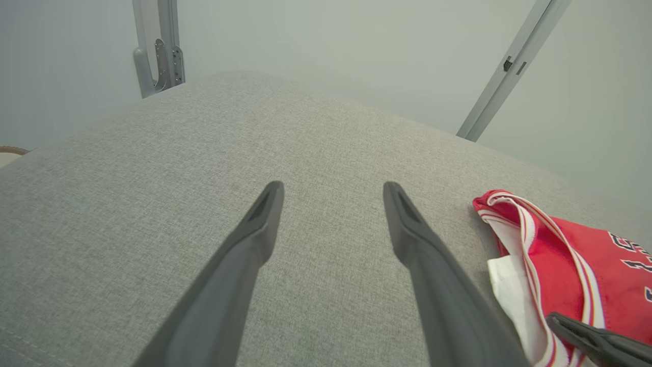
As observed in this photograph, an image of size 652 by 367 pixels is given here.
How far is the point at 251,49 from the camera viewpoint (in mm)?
781

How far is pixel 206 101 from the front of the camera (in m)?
0.343

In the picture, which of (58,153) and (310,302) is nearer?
(310,302)

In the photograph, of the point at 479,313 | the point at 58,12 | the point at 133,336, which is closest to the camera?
the point at 479,313

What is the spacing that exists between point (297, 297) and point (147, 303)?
9.6cm

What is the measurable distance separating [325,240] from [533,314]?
0.168 m

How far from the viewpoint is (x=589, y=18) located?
55.1 centimetres

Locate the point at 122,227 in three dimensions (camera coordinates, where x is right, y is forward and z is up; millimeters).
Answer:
(-155, 182, -41)

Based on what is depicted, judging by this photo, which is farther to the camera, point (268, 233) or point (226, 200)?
point (226, 200)

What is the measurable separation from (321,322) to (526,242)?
183 millimetres

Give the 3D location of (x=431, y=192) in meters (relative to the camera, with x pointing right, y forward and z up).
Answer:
(0.120, 0.284, -0.021)

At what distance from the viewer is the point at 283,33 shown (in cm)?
73.6

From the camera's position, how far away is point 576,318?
0.176 meters

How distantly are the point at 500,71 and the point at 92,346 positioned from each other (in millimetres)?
888

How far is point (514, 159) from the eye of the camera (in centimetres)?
42.8

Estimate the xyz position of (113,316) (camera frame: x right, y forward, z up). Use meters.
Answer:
(-0.130, 0.143, -0.087)

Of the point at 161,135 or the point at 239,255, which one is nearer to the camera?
the point at 239,255

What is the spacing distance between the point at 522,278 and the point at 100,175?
0.370 meters

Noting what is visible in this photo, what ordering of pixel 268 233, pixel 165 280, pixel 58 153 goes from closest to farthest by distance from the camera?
pixel 268 233
pixel 165 280
pixel 58 153

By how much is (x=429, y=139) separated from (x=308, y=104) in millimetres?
203

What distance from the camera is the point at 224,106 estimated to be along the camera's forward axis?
34.1 cm

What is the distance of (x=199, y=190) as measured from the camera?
22.0 centimetres

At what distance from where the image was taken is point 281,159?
0.888 ft
